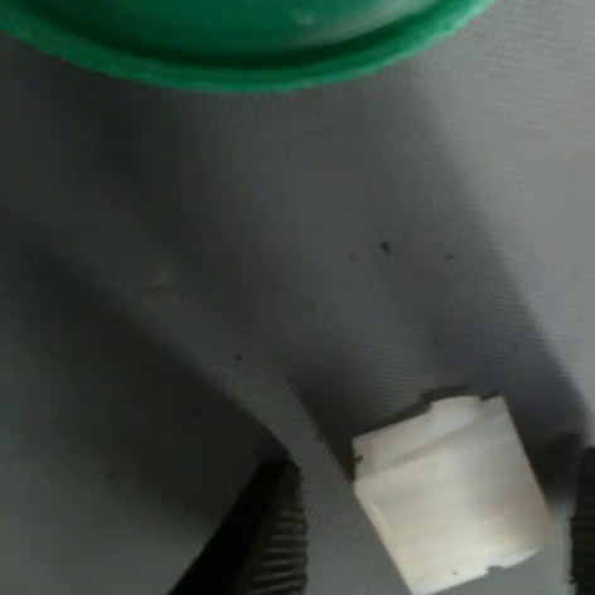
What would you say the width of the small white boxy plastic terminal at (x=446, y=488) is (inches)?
approximately 1.0 in

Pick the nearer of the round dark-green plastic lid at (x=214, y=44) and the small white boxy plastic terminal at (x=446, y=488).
the round dark-green plastic lid

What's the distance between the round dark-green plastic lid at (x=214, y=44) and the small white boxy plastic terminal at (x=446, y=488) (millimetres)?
approximately 70 mm

